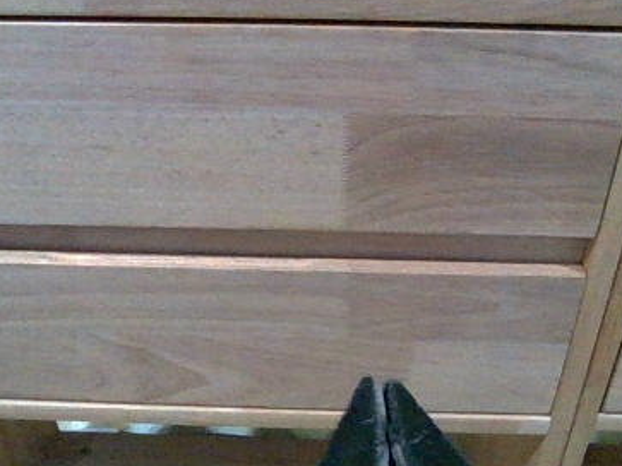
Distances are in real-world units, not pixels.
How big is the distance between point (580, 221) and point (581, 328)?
86mm

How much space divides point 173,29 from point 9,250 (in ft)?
0.678

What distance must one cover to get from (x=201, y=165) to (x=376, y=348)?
0.184 m

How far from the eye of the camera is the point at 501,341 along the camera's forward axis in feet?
1.601

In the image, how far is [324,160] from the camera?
1.375 feet

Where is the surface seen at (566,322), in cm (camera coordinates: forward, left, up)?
(47.6, -17.9, -6.3)

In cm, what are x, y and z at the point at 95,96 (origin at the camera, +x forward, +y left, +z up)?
(40.5, 12.7, 8.0)

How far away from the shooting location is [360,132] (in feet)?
1.340

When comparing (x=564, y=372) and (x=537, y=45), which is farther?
(x=564, y=372)

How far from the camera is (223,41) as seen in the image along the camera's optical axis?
0.385m

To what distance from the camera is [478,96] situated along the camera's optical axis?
39.4 cm

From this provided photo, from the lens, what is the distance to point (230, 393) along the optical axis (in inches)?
20.68

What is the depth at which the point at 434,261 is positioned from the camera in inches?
18.33

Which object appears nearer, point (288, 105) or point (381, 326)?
point (288, 105)

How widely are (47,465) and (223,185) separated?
689mm

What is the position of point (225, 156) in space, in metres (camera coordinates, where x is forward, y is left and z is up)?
(0.421, 0.052, 0.046)

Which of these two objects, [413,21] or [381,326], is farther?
[381,326]

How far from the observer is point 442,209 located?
17.13 inches

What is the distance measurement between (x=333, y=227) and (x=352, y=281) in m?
0.044

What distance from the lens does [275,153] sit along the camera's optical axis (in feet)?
1.374

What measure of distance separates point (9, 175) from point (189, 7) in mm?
163
